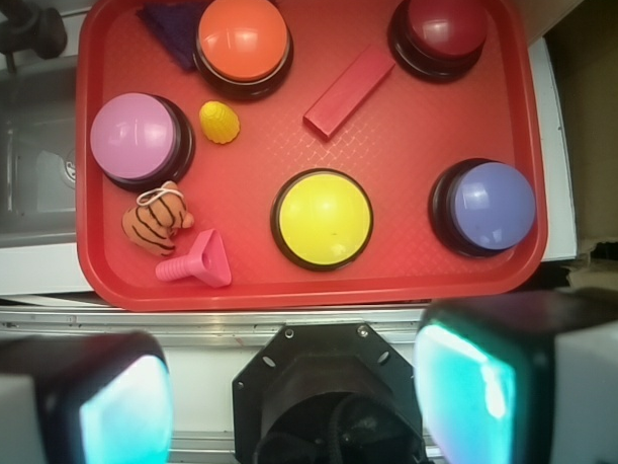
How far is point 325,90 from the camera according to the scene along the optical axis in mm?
299

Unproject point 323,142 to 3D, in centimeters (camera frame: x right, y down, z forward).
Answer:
(1.3, -8.0, 29.7)

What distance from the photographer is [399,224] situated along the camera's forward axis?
0.297m

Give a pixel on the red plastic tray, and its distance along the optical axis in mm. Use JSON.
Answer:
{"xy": [93, 189], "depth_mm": 278}

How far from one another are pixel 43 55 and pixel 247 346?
1.098 feet

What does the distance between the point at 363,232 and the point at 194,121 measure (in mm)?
179

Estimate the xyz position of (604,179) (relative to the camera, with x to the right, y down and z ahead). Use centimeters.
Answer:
(26.8, -4.7, 28.5)

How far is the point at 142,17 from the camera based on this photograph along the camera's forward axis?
0.962ft

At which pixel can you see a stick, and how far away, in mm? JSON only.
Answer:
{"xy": [347, 90], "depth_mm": 288}

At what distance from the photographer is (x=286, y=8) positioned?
30.1 centimetres

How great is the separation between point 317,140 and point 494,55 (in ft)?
0.625

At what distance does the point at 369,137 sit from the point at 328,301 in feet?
0.487

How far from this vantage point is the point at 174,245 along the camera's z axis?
27.6 centimetres

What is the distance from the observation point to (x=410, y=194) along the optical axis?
0.977ft

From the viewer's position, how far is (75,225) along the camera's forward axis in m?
0.284

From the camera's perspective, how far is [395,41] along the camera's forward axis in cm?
29.4

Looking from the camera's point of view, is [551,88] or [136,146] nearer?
[136,146]
